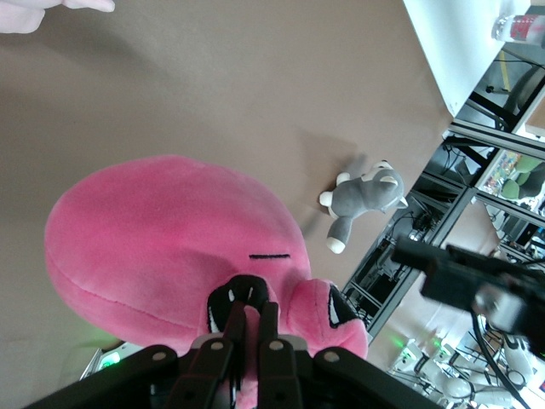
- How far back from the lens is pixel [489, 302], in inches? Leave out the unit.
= 10.6
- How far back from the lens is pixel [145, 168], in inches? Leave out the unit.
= 8.3
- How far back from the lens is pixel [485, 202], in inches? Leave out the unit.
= 66.9
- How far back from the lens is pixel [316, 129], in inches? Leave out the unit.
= 30.0
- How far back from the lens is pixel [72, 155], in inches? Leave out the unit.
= 18.9
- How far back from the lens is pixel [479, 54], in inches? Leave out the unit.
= 41.5
